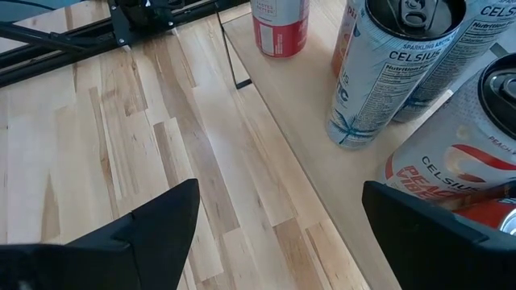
Which side of the red can at (280,15), left or right from the camera's view, can a gripper come in from sideways with no risk of bumping the white can at (397,48)? Left.
Which of the silver can at (489,18) or the white can at (397,48) would a right-to-left scan of the image pass over second? The white can.
If paper is unrolled rightward across the image from beyond both, which of the silver can at (489,18) or the red can at (280,15) vanishes under it first? The red can.
Leaving out the nearer of the white can at (397,48) and the red can at (280,15) to the camera, is the white can at (397,48) the one left? No.
